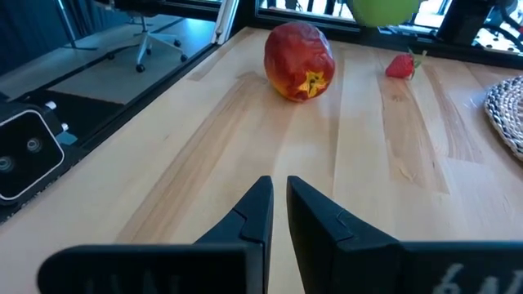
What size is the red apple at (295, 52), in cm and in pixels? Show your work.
True span ≈ 8.2 cm
Edges: (286, 24), (310, 98)
Apparent span = sqrt((310 - 286)^2 + (98 - 24)^2) = 78 px
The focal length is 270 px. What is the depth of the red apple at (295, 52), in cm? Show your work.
Distance from the camera = focal length * true span / apparent span = 270 * 8.2 / 78 = 28.4 cm
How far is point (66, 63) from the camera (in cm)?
211.9
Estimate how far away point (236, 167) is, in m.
0.205
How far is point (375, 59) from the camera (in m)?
0.409
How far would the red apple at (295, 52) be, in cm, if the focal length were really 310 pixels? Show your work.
Distance from the camera = focal length * true span / apparent span = 310 * 8.2 / 78 = 32.6 cm
